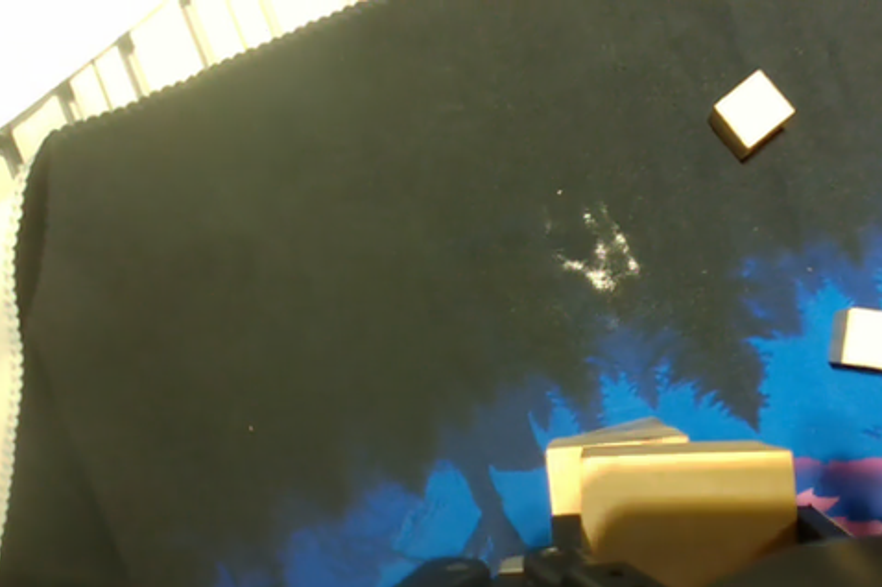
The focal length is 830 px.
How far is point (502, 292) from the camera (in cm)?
48.2
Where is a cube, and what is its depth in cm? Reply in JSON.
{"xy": [870, 331], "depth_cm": 43.9}
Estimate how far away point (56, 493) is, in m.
0.494
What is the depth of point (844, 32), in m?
0.474
